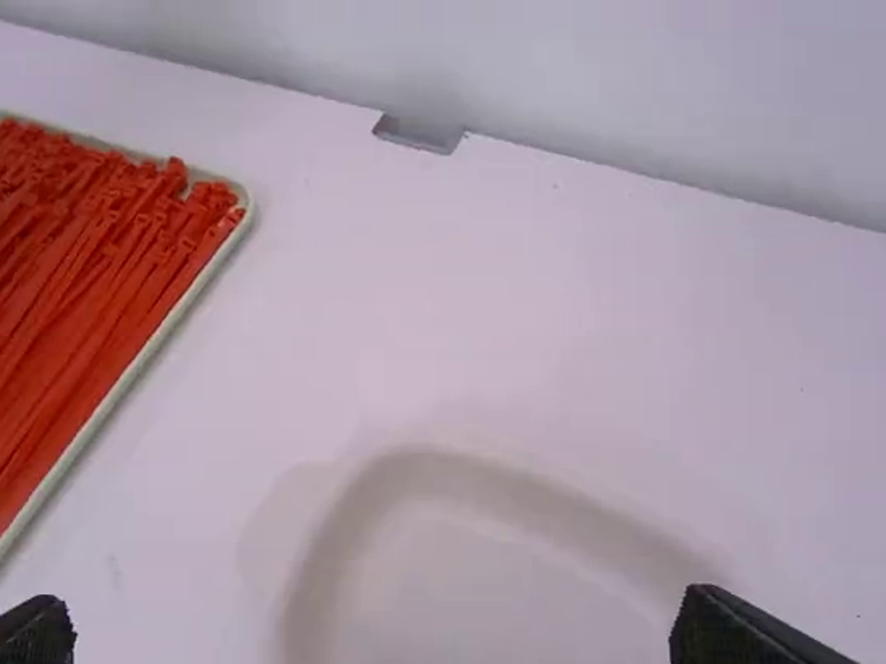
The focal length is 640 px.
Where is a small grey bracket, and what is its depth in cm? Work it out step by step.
Pixel: (417, 133)
Edges: (374, 126), (460, 142)
Span in pixels = √((460 − 374)² + (142 − 126)²) = 87 px
True span ≈ 6.7 cm
Distance from the camera = focal length × true span ÷ span in pixels = 640 × 6.7 ÷ 87 = 49.3 cm
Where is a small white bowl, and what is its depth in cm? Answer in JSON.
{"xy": [482, 614], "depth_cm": 29.0}
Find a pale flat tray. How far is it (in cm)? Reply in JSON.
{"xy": [68, 459], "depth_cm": 33.2}
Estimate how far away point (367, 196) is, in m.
0.44
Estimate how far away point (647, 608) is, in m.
0.29
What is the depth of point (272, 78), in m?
0.53
